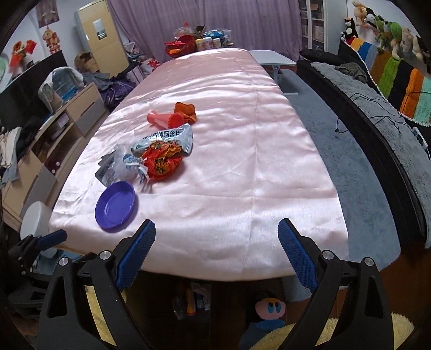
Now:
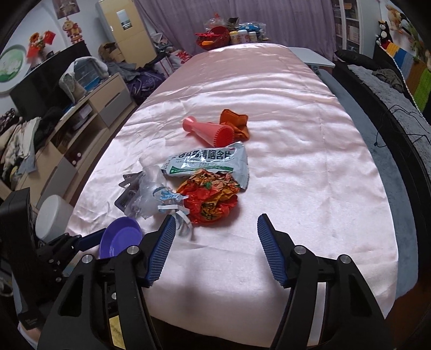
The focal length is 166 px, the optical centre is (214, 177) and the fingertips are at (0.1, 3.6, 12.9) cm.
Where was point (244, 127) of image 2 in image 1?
[193, 114]
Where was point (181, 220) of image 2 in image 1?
[142, 174]
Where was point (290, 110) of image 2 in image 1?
[233, 99]
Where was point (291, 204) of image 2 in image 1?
[224, 159]
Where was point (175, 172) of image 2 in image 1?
[139, 147]
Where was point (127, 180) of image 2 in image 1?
[104, 159]
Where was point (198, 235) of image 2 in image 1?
[154, 188]
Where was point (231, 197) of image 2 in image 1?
[175, 154]
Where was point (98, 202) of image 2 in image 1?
[81, 184]
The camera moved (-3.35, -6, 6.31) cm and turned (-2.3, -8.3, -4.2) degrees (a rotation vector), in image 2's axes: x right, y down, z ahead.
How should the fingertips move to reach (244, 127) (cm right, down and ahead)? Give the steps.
Match in image 1: (193, 114)
Lens distortion: too large to triangulate
Estimated depth ≈ 23.6 cm
Right of the camera ≈ 4.4 cm
Down from the camera ≈ -7.4 cm
Offset = (right, down, depth) - fingertips = (4.4, -7.4, 23.6) - (0.1, 3.6, 12.9) = (4.3, -11.0, 10.7) cm
Between the fingers? no
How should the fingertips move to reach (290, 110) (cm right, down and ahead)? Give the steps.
Match in image 1: (233, 99)
Lens distortion: too large to triangulate
Estimated depth ≈ 25.2 cm
Right of the camera ≈ 13.2 cm
Down from the camera ≈ -11.7 cm
Offset = (right, down, depth) - fingertips = (13.2, -11.7, 25.2) - (0.1, 3.6, 12.9) = (13.1, -15.3, 12.3) cm
Between the fingers? no
